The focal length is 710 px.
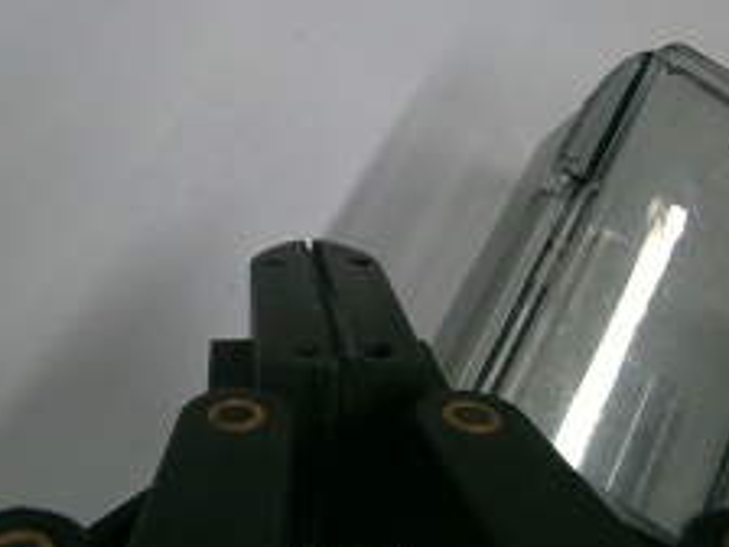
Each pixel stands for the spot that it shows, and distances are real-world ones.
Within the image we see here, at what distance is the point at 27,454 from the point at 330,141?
0.088 m

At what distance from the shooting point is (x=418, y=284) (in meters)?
0.152

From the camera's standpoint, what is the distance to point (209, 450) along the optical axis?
67 millimetres

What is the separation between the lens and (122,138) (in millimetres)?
140

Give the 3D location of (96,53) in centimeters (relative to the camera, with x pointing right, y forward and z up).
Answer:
(-5.7, 14.3, 4.7)

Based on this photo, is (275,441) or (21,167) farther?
(21,167)

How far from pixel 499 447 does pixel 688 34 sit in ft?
0.525

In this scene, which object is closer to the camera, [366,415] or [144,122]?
[366,415]

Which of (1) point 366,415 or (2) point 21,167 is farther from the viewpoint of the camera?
(2) point 21,167

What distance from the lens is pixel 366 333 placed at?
0.286 ft

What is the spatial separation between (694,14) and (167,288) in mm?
153

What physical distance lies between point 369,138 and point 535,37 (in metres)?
0.053

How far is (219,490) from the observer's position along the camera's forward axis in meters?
0.061

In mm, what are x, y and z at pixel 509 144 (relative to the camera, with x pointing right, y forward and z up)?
(32, 168, 29)

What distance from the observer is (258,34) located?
0.511ft

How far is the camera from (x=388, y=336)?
0.088m

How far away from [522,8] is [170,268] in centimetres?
10.9

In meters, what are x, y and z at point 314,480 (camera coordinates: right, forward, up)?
(-0.006, 0.082, -0.024)

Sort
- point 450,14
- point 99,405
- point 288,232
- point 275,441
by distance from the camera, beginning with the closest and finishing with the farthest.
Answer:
1. point 275,441
2. point 99,405
3. point 288,232
4. point 450,14

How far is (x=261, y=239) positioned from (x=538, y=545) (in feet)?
0.317

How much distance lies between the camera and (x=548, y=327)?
151 mm

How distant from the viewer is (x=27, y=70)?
0.450 ft

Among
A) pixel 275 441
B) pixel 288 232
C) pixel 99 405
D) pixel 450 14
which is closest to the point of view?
pixel 275 441
